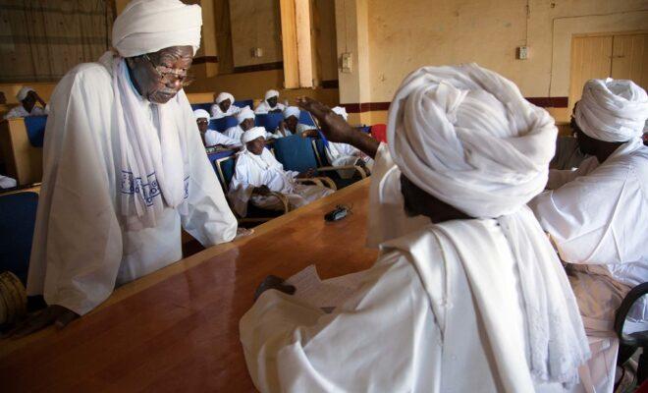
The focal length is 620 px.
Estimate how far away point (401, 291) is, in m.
1.146
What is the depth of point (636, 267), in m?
1.874
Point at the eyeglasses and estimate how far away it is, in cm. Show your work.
Pixel: (170, 74)
Opposite edges: (142, 56), (190, 84)
Size in pixels = √((190 - 142)² + (84 - 56)²) = 56 px
Physical size ≈ 17.2 cm
Depth = focal length × physical size / size in pixels = 620 × 17.2 / 56 = 190.4 cm
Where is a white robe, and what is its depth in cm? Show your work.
Pixel: (94, 198)
Opposite edges: (98, 63), (110, 293)
Size in pixels = √((110 - 98)² + (293 - 63)²) = 230 px
Physical size ≈ 65.1 cm
Depth = focal length × physical size / size in pixels = 620 × 65.1 / 230 = 175.5 cm
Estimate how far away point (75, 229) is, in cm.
173.4
